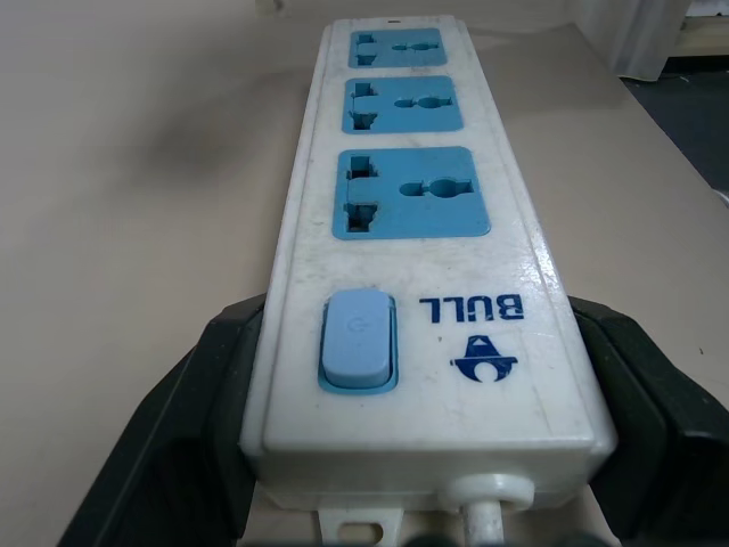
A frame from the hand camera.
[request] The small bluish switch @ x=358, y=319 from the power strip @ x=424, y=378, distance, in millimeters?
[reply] 14 mm.
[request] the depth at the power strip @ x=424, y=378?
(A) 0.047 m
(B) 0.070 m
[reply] B
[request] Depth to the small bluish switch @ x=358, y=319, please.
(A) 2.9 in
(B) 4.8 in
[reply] A
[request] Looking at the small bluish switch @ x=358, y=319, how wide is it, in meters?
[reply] 0.011 m.
